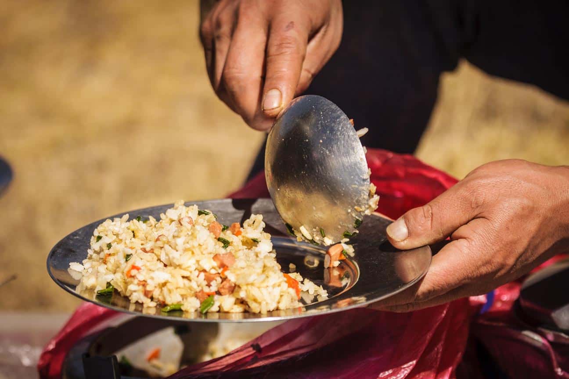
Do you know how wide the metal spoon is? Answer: 0.061 metres
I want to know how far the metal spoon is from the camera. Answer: 0.515 metres
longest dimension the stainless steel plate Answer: 0.235 metres
